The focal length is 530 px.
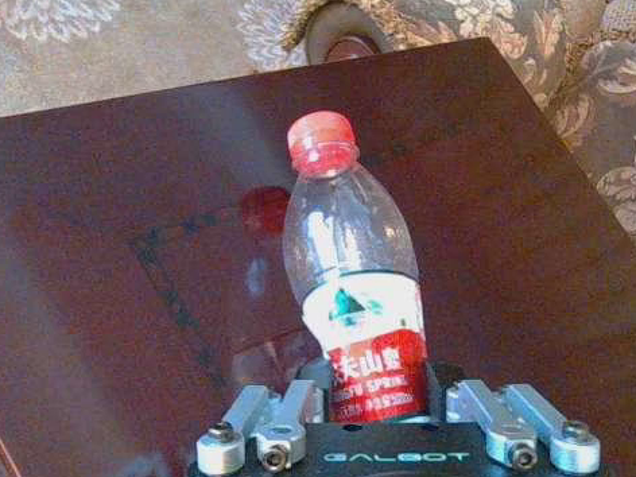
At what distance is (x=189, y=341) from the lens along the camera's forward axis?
22.7 centimetres

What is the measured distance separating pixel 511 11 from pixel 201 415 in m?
1.08

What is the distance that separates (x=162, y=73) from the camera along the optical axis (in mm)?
1341

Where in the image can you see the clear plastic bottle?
[357, 309]

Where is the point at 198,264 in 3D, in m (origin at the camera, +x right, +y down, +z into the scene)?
(-0.054, 0.012, 0.244)

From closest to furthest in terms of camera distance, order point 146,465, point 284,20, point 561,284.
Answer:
point 146,465 → point 561,284 → point 284,20

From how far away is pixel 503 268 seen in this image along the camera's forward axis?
13.44 inches

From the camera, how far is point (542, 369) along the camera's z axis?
317 millimetres

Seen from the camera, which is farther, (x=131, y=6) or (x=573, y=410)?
(x=131, y=6)

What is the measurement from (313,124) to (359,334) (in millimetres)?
103

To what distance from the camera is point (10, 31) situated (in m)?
1.19

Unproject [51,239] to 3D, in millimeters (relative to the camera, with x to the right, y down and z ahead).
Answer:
(-107, 0, 221)

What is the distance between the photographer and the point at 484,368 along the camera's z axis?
29.6 centimetres

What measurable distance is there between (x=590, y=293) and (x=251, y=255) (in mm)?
260

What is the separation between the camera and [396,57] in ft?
1.29

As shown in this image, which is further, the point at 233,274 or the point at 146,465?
the point at 233,274

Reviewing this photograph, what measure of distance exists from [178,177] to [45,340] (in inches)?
3.75

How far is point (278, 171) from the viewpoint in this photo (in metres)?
0.29
